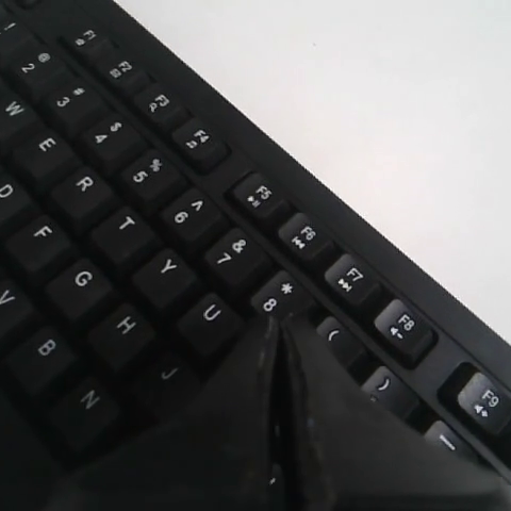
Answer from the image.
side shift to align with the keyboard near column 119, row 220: 4.6 cm left
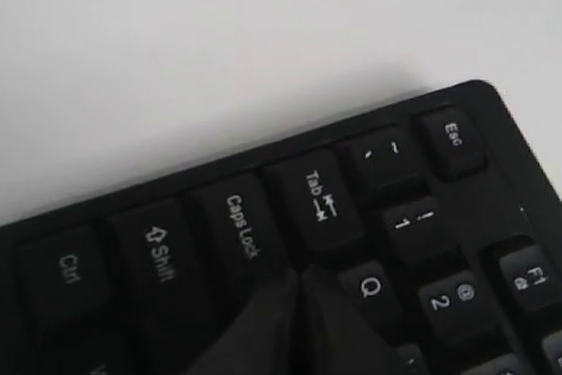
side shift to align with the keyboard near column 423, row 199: 3.0 cm right
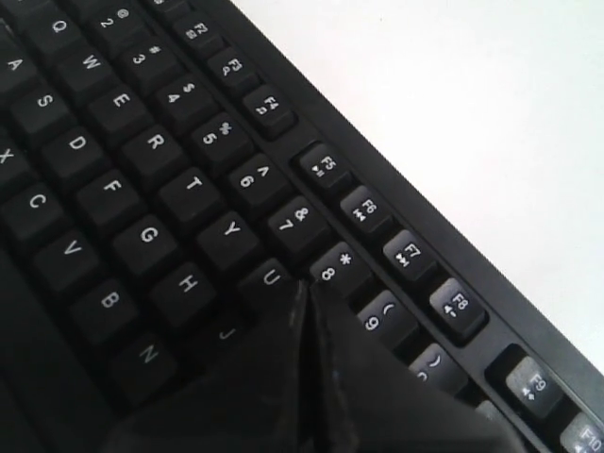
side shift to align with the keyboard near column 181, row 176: 3.8 cm left
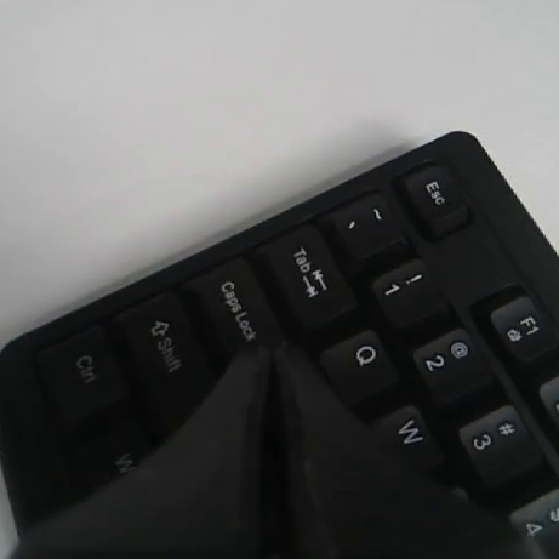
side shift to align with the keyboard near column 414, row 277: 3.5 cm right
